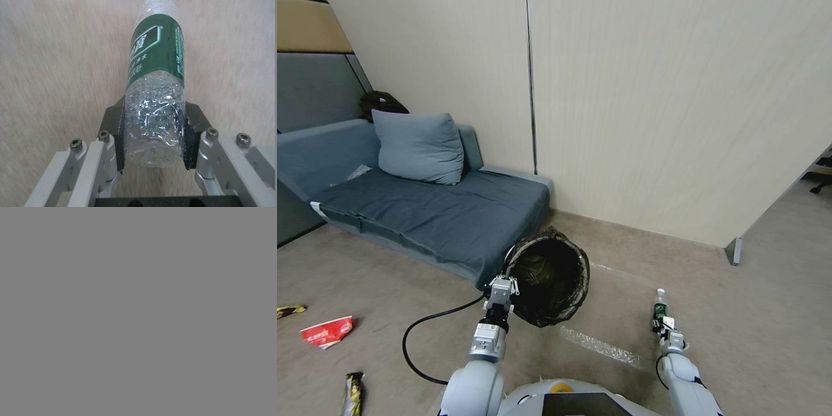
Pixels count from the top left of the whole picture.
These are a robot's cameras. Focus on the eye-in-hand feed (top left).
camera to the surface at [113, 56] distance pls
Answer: 20.3cm from the camera.
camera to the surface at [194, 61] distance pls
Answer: 22.4cm from the camera.
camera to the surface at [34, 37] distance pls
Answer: 20.0cm from the camera.
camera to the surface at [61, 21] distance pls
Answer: 22.4cm from the camera.
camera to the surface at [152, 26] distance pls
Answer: 13.1cm from the camera.
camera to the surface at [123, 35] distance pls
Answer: 22.7cm from the camera.
